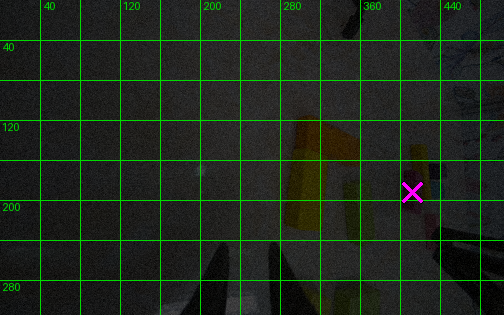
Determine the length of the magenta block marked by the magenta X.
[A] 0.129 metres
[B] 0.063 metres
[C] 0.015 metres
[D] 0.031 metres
[B]
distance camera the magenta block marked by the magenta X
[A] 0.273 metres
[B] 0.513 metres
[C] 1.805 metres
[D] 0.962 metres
[A]
